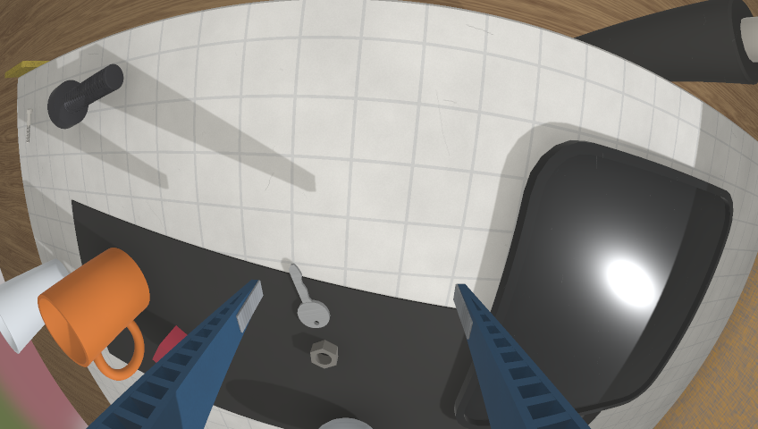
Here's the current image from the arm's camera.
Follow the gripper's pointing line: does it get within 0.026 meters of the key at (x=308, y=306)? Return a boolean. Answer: False
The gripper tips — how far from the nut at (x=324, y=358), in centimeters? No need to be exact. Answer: 11 centimeters
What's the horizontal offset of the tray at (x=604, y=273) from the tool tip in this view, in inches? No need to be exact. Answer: 7 inches right
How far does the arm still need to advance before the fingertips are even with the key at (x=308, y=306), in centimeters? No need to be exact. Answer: 5 centimeters
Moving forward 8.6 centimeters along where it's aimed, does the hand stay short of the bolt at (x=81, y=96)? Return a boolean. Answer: False
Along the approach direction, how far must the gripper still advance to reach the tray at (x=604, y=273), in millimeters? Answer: 43 millimeters
